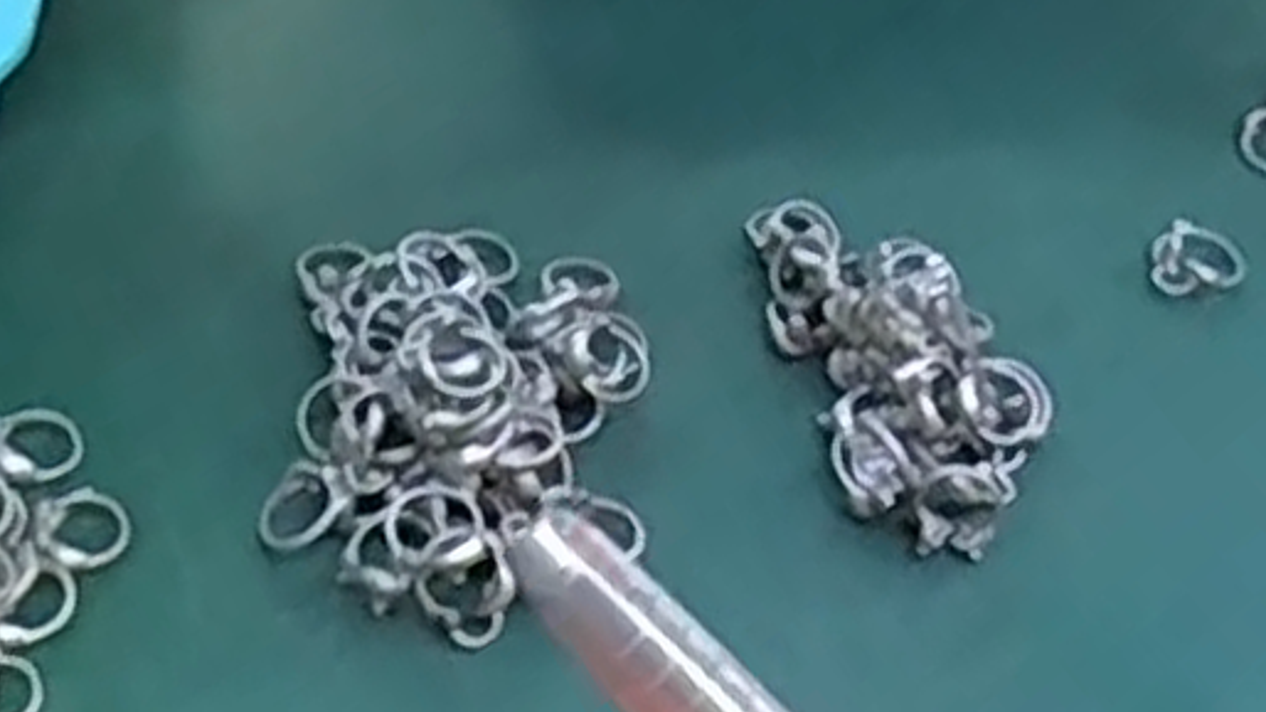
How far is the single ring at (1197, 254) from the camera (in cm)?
46.1
